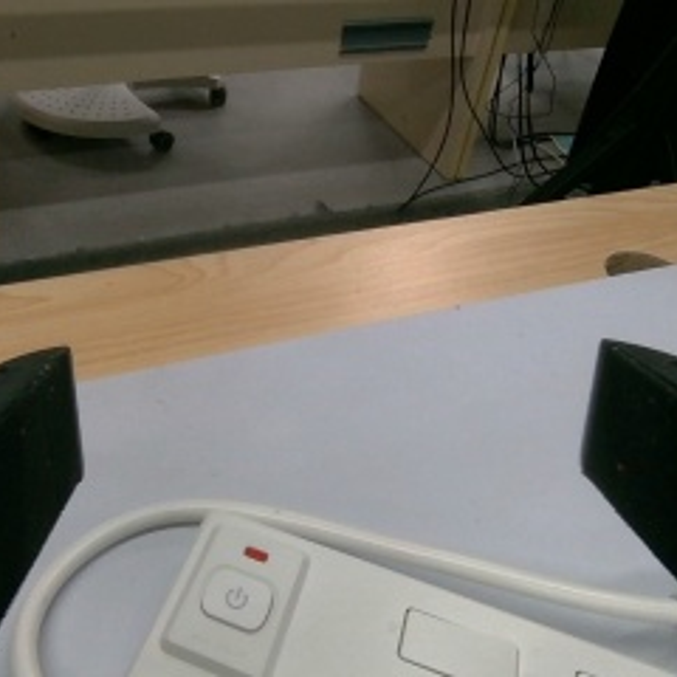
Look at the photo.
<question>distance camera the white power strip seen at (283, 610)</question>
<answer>roughly 162mm</answer>
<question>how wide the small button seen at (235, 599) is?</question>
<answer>roughly 12mm</answer>
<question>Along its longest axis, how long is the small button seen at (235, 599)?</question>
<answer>roughly 18mm</answer>
